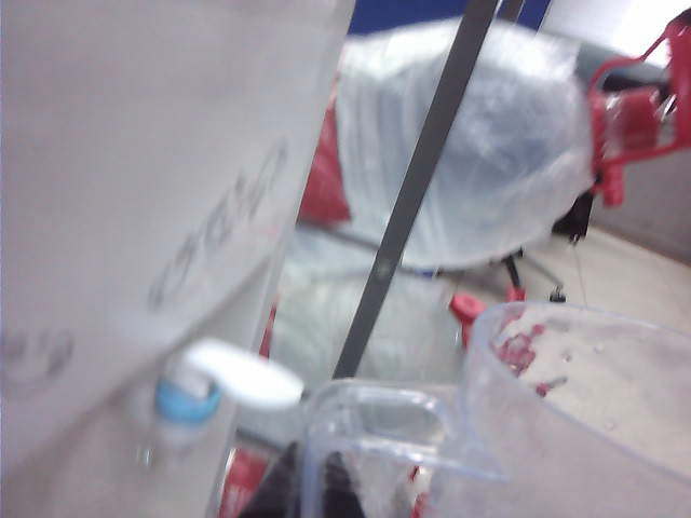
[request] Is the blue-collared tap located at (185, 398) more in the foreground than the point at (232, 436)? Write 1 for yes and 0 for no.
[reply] 1
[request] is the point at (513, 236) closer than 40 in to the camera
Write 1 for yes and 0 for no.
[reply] 1
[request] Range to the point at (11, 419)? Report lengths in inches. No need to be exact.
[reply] 4 in
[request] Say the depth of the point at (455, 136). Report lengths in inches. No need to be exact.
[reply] 15 in
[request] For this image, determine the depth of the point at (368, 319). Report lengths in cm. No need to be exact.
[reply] 44 cm
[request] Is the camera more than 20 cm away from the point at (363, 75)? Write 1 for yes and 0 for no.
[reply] 1
